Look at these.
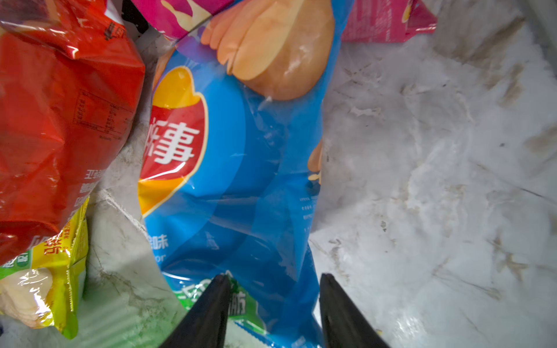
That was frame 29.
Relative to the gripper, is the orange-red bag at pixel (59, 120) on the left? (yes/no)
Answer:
yes
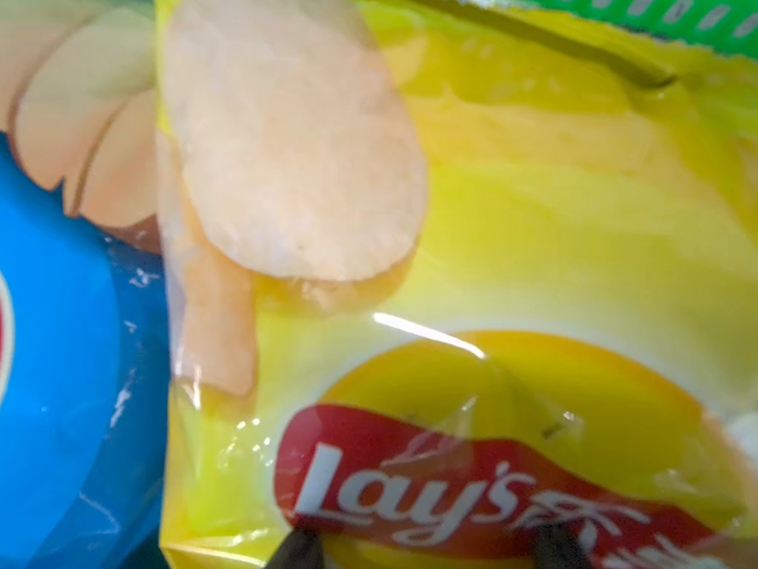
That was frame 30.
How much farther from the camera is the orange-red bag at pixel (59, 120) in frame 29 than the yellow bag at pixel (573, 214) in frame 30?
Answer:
6.6cm
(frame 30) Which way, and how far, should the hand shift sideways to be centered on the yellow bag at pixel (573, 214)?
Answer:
2.0cm right
